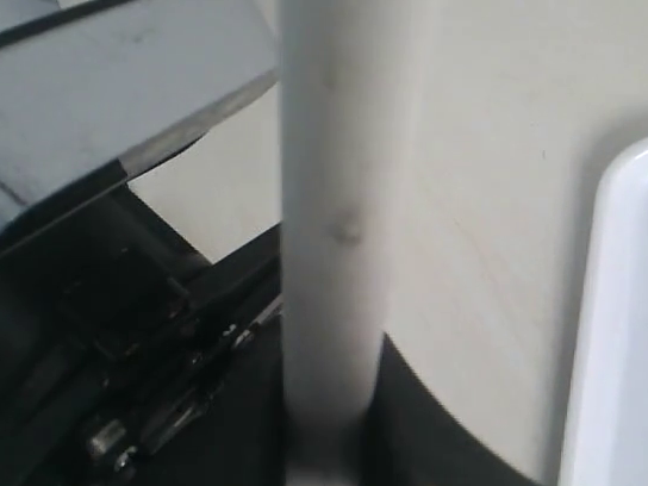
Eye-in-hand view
Quick one: depth of point (443, 148), in cm? Tell me briefly.

Point (443, 148) appears at a camera distance of 31.8 cm.

camera distance: point (628, 484) less than point (442, 33)? (Y/N)

Y

Which is nearer to the camera, would you say: point (448, 64) or point (589, 267)? Tell me briefly.

In the depth comparison of point (448, 64) and point (589, 267), the closer one is point (589, 267).

Quick one: depth of point (442, 380), in cm? Tell me briefly.

From the lens, point (442, 380) is about 30.3 cm away.

Depth estimate for point (511, 266), please. (in cm) Tell me briefly.

The camera is separated from point (511, 266) by 29.2 cm.

Between point (511, 266) and point (443, 148), how far is it, in cm? Tell me briefly.

The Euclidean distance from point (443, 148) to point (511, 266) measures 7.3 cm.

